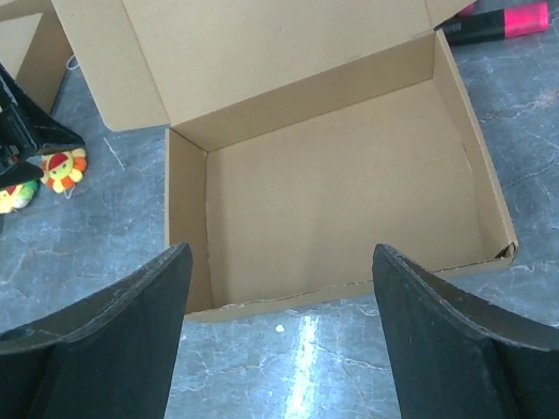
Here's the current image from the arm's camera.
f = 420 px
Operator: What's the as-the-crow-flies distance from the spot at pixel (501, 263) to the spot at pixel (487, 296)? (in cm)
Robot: My estimate is 4.7 centimetres.
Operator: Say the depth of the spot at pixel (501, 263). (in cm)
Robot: Close to 26.9 centimetres.
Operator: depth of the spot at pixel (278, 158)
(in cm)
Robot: The depth is 41.3 centimetres.
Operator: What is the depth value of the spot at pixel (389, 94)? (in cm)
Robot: The depth is 38.6 centimetres.
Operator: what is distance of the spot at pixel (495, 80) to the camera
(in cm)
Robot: Roughly 35.0 centimetres from the viewpoint.
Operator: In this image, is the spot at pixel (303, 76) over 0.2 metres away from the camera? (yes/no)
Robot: yes
